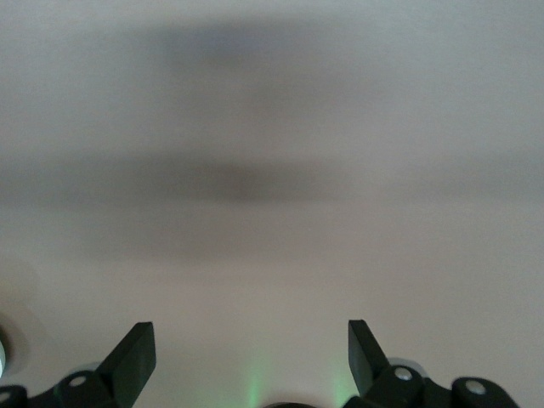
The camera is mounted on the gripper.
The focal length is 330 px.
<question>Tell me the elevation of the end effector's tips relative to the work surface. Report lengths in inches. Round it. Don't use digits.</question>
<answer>Six inches</answer>
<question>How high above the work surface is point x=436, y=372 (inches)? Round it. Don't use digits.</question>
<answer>Zero inches</answer>
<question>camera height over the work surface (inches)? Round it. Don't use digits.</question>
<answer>Ten inches</answer>
